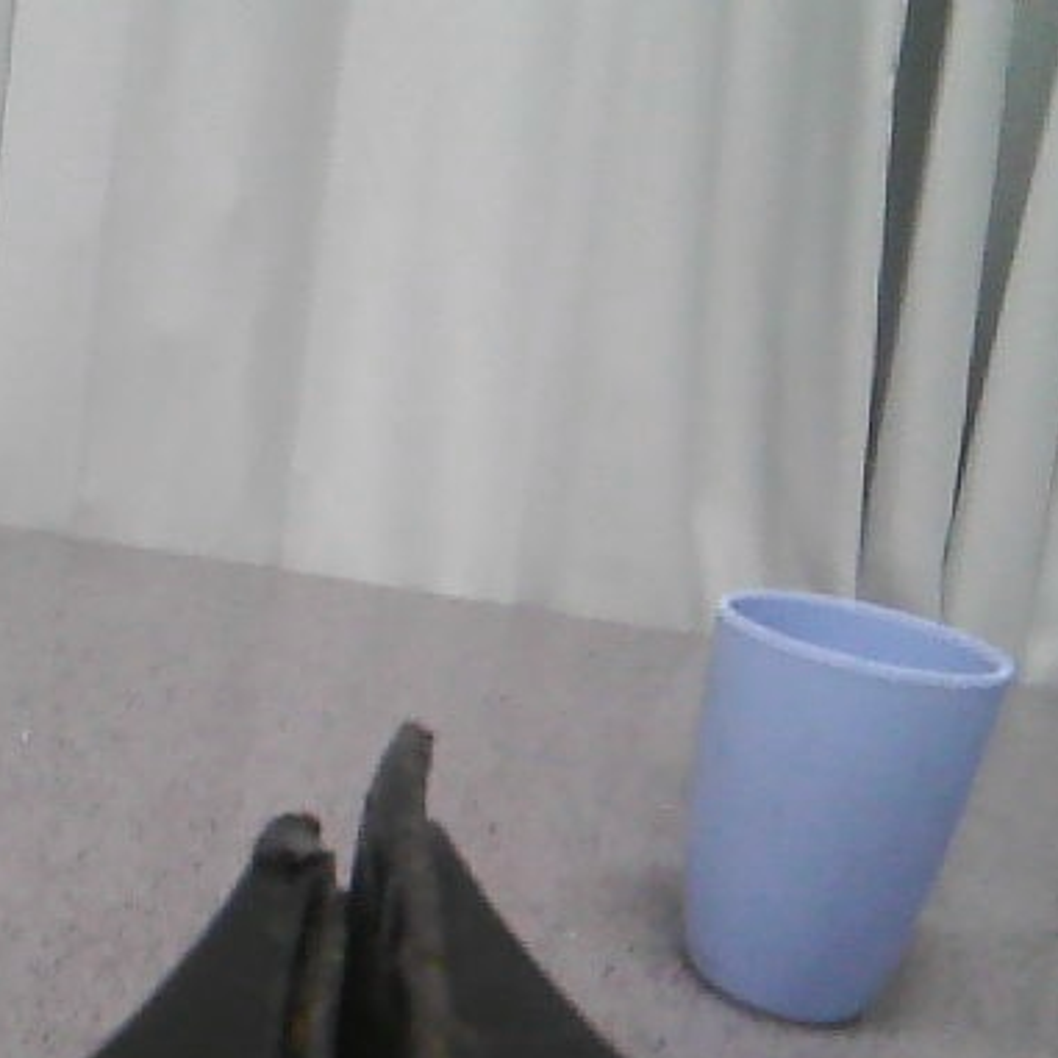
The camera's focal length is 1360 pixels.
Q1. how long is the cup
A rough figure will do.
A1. Around 12 cm long.

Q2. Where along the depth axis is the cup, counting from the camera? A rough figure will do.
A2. Roughly 35 cm from the viewpoint.

